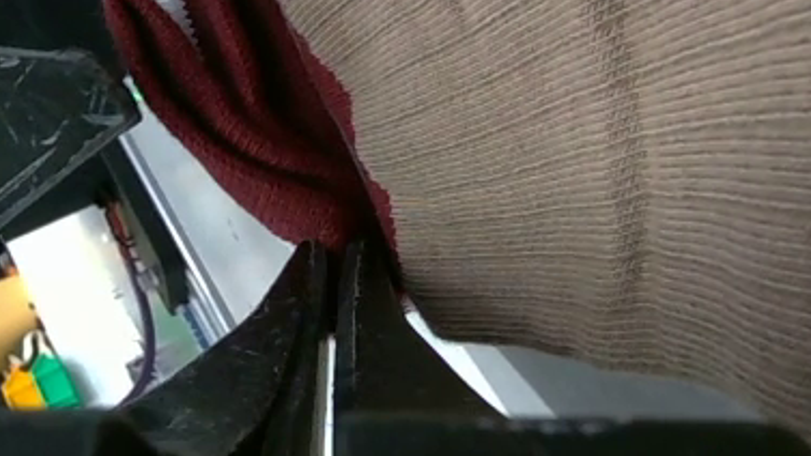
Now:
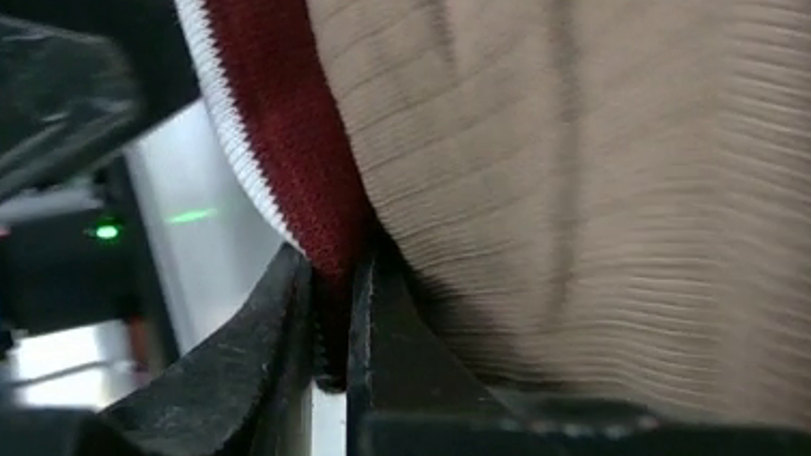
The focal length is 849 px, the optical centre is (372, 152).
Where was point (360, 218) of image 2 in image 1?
[365, 207]
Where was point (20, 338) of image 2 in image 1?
[6, 245]
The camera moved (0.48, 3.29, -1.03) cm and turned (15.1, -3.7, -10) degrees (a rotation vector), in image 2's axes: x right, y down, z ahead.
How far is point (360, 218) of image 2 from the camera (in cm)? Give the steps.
Same point in image 1: (365, 207)
Lens distortion: small
Corrected for the turn = (365, 207) rotated by (-15.1, 3.7, 10) degrees = (391, 443)
Disparity in y = 443 − 218 = 225 px
Pixels from centre = 443 − 152 = 291 px
Depth = (focal length × move down − pixels from centre × move ahead) ÷ disparity = (849 × 3.29 − 291 × (-1.03)) ÷ 225 = (2793.21 − (-299.73)) ÷ 225 = 3092.94 ÷ 225 = 13.7 cm
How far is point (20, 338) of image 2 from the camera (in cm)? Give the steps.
Same point in image 1: (6, 245)
Lens distortion: small
Corrected for the turn = (6, 245) rotated by (-15.1, 3.7, 10) degrees = (21, 412)
Disparity in y = 412 − 338 = 74 px
Pixels from centre = 412 − 152 = 260 px
Depth = (focal length × move down − pixels from centre × move ahead) ÷ disparity = (849 × 3.29 − 260 × (-1.03)) ÷ 74 = (2793.21 − (-267.8)) ÷ 74 = 3061.01 ÷ 74 = 41.4 cm
